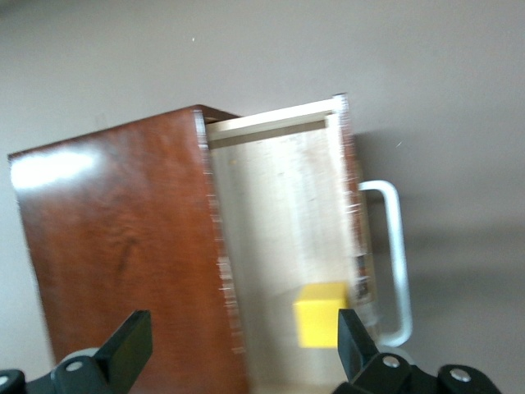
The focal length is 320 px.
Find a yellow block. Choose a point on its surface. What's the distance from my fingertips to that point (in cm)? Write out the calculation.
Where the fingertips would meet: pixel (245, 320), depth ≈ 16.4 cm
Yellow block: pixel (321, 315), depth ≈ 30.4 cm
Ahead = object depth - fingertip depth = 30.4 - 16.4 = 14.0 cm
Right of the fingertips ≈ 6.5 cm
Down from the fingertips ≈ 4.8 cm
Total distance = √(ahead² + right² + down²) = √(14.0² + 6.5² + 4.8²) = 16.2 cm
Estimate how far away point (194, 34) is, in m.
0.495
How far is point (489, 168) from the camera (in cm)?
39.6
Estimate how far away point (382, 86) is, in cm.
42.2
